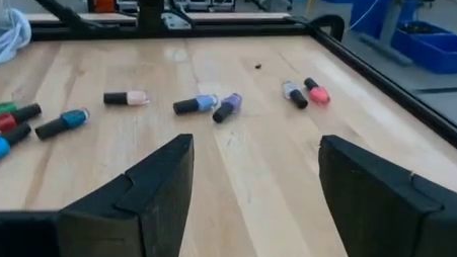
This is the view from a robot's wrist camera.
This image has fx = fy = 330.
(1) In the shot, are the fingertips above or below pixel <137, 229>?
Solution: above
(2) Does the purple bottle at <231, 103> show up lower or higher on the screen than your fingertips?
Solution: higher
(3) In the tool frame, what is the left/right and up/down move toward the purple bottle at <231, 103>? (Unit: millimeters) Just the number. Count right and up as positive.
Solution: 1, -119
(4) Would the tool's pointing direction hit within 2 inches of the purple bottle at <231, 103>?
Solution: nope
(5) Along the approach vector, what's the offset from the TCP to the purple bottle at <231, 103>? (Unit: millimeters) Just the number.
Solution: 316
